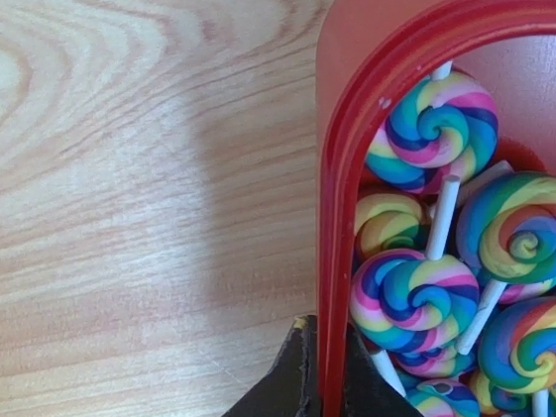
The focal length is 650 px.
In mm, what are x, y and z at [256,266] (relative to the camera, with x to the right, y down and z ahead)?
(-5, 16, 172)

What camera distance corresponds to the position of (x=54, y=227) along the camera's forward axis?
6.71 inches

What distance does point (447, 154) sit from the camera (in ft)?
0.42

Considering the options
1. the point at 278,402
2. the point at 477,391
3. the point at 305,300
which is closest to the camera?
the point at 278,402

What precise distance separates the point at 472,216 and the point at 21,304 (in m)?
0.12

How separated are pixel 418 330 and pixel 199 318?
0.07 meters

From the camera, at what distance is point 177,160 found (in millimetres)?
165

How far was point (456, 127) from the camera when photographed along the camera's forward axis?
125 millimetres

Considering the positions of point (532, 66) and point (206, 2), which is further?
point (206, 2)

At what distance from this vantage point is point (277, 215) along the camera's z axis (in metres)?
0.17

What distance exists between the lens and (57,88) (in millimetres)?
161

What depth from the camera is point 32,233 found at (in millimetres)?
171

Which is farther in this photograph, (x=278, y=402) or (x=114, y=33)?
(x=114, y=33)

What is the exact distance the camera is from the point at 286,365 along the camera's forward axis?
109mm

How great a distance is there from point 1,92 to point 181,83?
0.04 meters

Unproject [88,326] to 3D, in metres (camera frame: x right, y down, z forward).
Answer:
(-0.051, 0.032, 0.178)

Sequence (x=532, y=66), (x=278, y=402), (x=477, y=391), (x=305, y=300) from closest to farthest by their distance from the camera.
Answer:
(x=278, y=402) < (x=532, y=66) < (x=477, y=391) < (x=305, y=300)

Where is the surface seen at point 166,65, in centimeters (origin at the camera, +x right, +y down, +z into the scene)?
(-2.6, -3.4, 15.9)

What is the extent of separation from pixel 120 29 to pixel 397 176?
0.08 m

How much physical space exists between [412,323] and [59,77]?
10.1 cm

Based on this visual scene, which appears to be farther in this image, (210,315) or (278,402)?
(210,315)

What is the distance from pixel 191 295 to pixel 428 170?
3.00 inches

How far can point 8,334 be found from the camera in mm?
179
